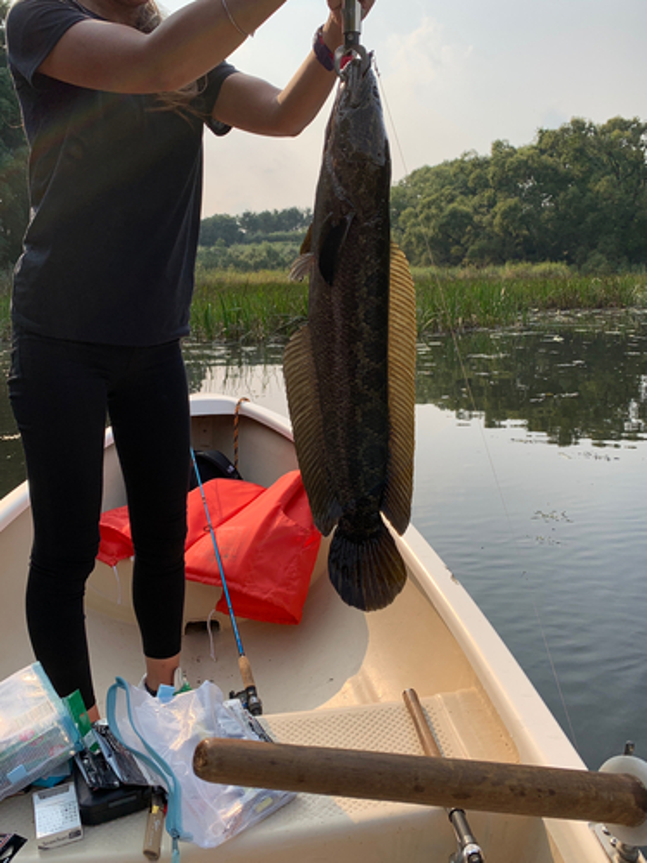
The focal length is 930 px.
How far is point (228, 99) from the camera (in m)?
1.73
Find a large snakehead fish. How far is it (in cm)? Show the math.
Pixel: (356, 354)
Edges: (351, 64), (361, 608)
Span in pixels = sqrt((361 - 351)^2 + (608 - 64)^2) = 544 px
Actual span ≈ 70.5 cm
Distance = focal length * actual span / span in pixels = 930 * 70.5 / 544 = 120.5 cm
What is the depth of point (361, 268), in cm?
117.6
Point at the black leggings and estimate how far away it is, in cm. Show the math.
Pixel: (75, 489)
Edges: (92, 703), (99, 347)
Span in pixels = sqrt((99 - 92)^2 + (703 - 347)^2) = 356 px
Actual span ≈ 66.9 cm
Distance = focal length * actual span / span in pixels = 930 * 66.9 / 356 = 174.8 cm
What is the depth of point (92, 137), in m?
1.62
